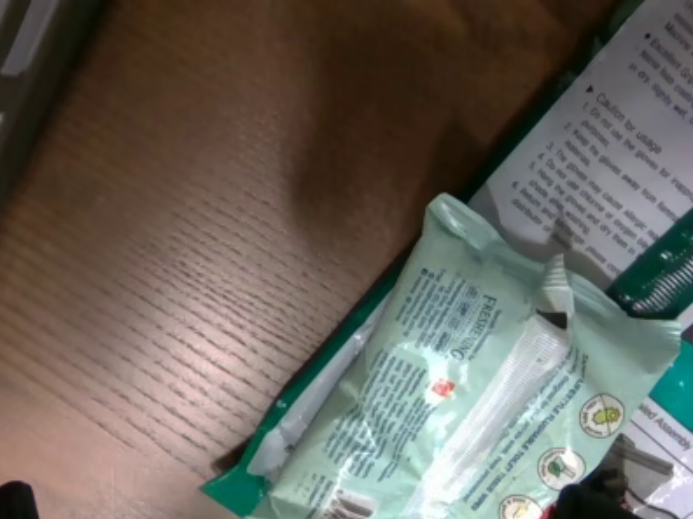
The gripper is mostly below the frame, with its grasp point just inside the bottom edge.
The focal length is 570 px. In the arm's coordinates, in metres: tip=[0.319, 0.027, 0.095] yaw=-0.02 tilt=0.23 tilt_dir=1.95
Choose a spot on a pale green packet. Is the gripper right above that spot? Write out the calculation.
Pale green packet: pixel (487, 394)
Spot straight below the gripper: (313, 336)
Error right in the image ≈ 0.052 m
Error up in the image ≈ -0.005 m
Image right, in the arm's axes = (cos(yaw), sin(yaw)) = (cos(-0.02), sin(-0.02)) = (1.000, -0.020)
Image up, in the arm's axes = (-sin(yaw), cos(yaw)) = (0.020, 1.000)
Move = error right * image right + error up * image up = 0.052 * (1.000, -0.020) + (-0.005) * (0.020, 1.000) = (0.052, -0.006) m
Goal = tip + move = (0.319, 0.027) + (0.052, -0.006) = (0.371, 0.021) m
Length of the move = sqrt(0.052^2 + (-0.006)^2) = 0.052 m
Lined up (within 0.02 m)? 0.052 >= 0.02, so no
